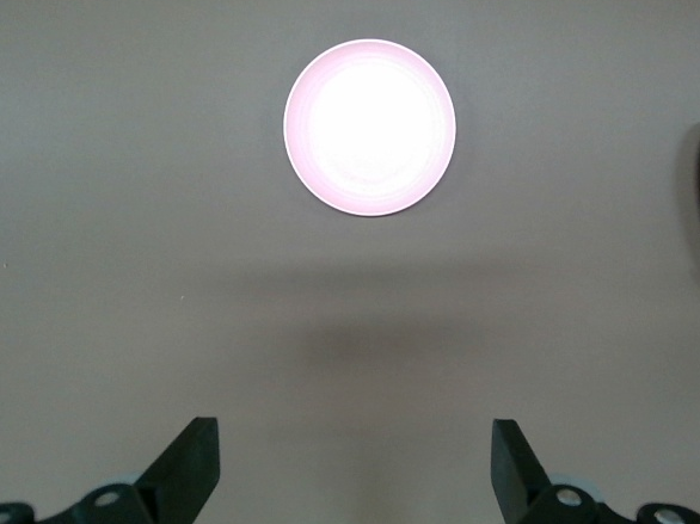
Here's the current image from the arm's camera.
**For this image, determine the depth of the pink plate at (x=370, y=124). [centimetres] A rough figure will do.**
Around 55 cm

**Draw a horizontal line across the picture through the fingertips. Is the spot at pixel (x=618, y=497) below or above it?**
Below

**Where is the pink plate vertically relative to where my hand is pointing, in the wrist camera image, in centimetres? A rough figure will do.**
Up: 18 cm

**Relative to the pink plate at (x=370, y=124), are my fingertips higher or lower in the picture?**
Lower

